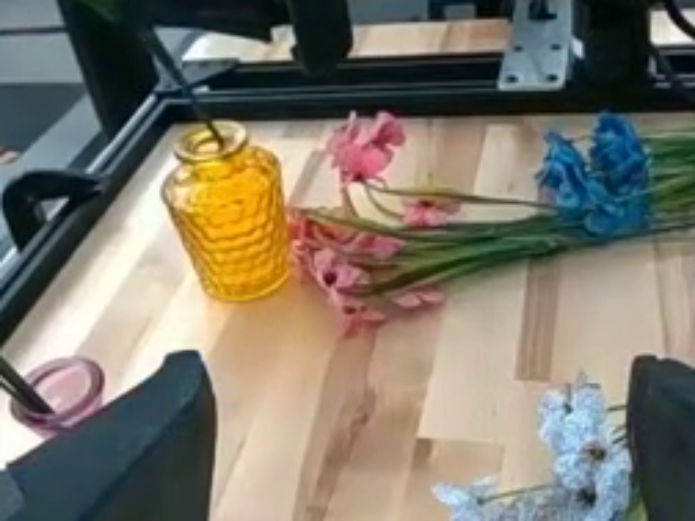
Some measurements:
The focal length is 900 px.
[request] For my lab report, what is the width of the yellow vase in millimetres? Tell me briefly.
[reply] The real-world width of the yellow vase is close to 63 mm.
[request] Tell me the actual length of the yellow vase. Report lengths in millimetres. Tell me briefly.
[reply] In the real world, the longest dimension of the yellow vase is about 100 mm.
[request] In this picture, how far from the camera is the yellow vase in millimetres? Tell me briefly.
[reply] Seen from the camera, the yellow vase lies at a depth of 517 mm.
